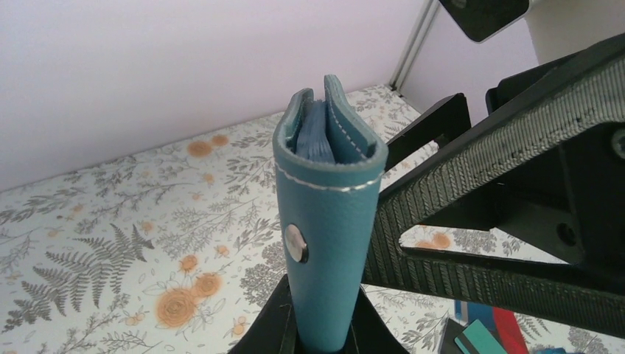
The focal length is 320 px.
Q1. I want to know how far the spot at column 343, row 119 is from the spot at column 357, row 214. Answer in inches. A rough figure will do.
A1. 1 in or so.

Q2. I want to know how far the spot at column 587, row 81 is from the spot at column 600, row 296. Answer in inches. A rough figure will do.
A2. 2 in or so.

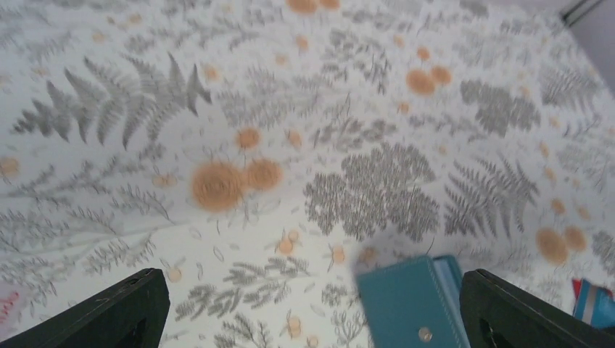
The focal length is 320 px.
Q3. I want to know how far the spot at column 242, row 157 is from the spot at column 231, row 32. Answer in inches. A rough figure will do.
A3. 6 in or so.

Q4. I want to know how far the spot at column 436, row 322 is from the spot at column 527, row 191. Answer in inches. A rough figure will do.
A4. 10 in or so.

